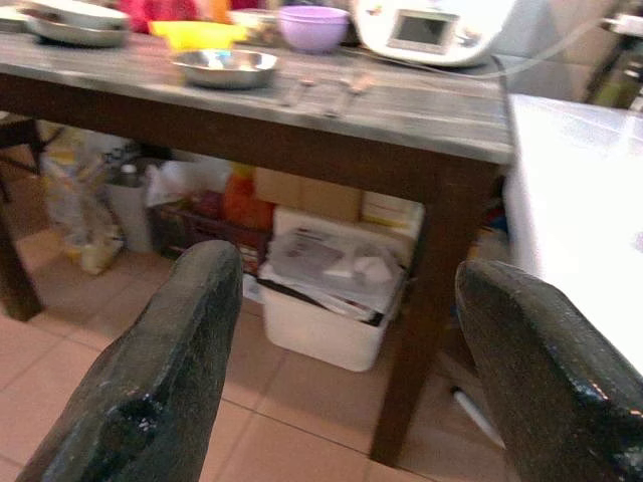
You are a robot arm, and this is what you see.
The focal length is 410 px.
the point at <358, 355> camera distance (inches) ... 38.5
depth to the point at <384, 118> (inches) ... 18.7
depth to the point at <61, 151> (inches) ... 44.7
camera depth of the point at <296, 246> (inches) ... 40.2
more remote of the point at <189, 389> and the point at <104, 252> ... point at <104, 252>
